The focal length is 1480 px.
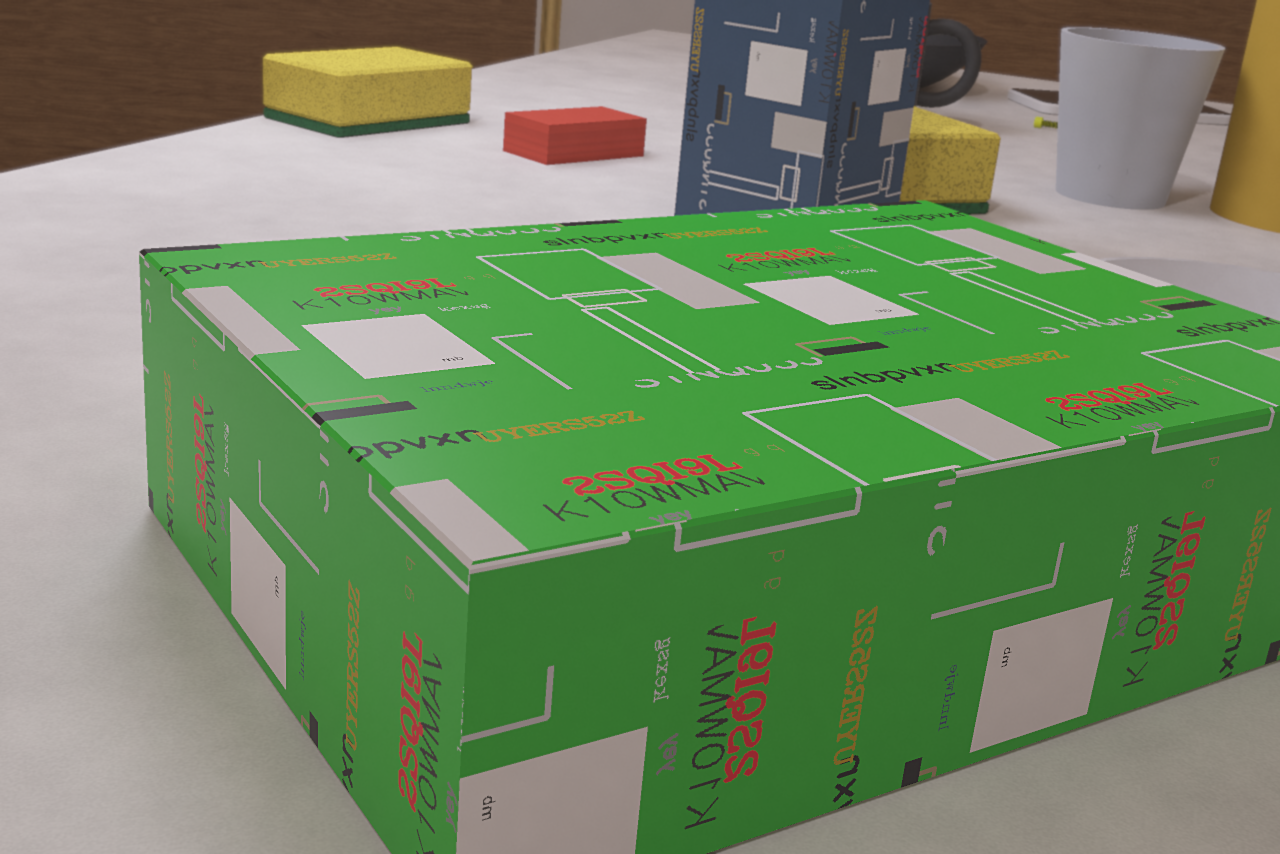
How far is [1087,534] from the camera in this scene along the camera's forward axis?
0.269 metres

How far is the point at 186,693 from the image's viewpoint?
27.6 centimetres

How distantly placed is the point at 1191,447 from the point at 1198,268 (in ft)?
1.045

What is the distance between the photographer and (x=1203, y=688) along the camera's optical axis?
0.310 m

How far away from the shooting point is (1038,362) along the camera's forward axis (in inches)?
11.89

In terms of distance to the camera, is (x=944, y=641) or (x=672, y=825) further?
(x=944, y=641)

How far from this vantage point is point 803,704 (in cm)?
24.3

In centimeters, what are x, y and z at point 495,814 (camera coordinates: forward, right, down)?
(21.5, -2.1, 5.6)

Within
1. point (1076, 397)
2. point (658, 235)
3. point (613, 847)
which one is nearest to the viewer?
point (613, 847)

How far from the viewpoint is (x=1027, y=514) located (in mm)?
257

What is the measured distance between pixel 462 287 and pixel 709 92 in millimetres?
340

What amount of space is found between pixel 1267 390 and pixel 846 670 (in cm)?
11.6

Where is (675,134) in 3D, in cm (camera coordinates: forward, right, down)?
(87.0, 2.1, -17.2)

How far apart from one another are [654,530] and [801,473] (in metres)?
0.034

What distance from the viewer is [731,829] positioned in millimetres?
244

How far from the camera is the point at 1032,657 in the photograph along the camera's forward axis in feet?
0.896

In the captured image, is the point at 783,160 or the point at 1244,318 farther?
the point at 783,160

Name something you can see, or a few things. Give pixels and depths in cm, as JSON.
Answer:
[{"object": "cup", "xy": [1128, 113], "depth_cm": 75.4}, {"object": "block", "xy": [574, 135], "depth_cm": 76.0}]
